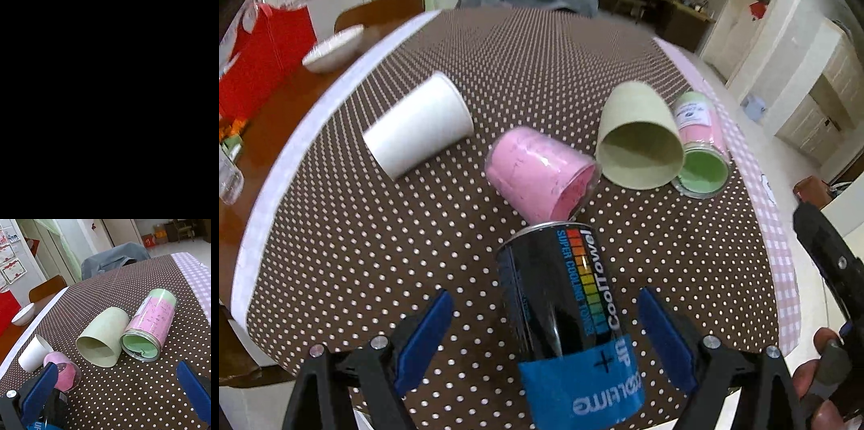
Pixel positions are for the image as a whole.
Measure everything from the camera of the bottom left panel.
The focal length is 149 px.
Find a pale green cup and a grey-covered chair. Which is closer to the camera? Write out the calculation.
Pale green cup: pixel (103, 338), depth ≈ 22.6 cm
Grey-covered chair: pixel (114, 256), depth ≈ 95.9 cm
Comparison: 22.6 < 95.9
Answer: pale green cup
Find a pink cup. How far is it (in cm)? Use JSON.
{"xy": [66, 371], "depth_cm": 24.4}
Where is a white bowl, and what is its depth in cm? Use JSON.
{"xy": [24, 315], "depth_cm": 64.8}
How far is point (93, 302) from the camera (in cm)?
51.5
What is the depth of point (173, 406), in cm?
16.2
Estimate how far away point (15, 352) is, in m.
0.465
